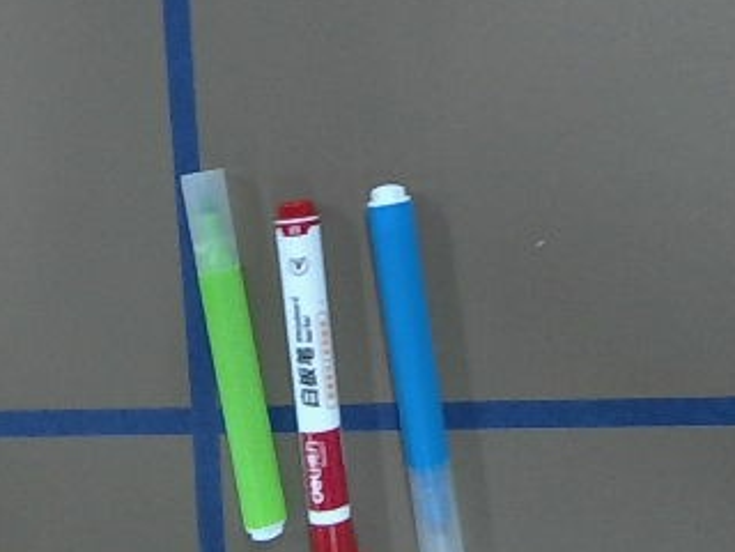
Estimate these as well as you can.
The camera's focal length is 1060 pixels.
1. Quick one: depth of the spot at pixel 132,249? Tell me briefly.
The z-distance from the camera to the spot at pixel 132,249 is 39.8 cm.
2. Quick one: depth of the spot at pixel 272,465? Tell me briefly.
The z-distance from the camera to the spot at pixel 272,465 is 39.2 cm.
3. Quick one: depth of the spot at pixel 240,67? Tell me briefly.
The z-distance from the camera to the spot at pixel 240,67 is 38.0 cm.
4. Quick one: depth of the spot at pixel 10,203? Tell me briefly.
The z-distance from the camera to the spot at pixel 10,203 is 40.5 cm.
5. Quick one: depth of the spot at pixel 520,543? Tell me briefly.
The z-distance from the camera to the spot at pixel 520,543 is 38.6 cm.
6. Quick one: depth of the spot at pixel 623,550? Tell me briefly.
The z-distance from the camera to the spot at pixel 623,550 is 37.9 cm.
